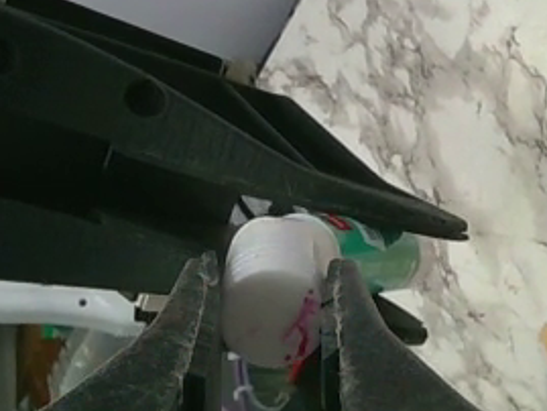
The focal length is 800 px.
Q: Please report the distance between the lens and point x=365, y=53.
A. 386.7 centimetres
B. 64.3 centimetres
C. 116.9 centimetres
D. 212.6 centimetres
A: B. 64.3 centimetres
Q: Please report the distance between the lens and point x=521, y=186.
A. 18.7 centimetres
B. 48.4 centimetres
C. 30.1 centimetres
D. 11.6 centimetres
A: B. 48.4 centimetres
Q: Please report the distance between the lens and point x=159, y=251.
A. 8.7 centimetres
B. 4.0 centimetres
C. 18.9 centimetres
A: C. 18.9 centimetres
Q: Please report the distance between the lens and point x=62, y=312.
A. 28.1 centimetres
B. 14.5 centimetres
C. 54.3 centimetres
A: C. 54.3 centimetres
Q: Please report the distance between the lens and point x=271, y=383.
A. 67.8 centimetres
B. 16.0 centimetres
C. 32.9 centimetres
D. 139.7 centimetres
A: A. 67.8 centimetres
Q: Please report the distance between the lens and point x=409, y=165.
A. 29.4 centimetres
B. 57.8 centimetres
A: B. 57.8 centimetres
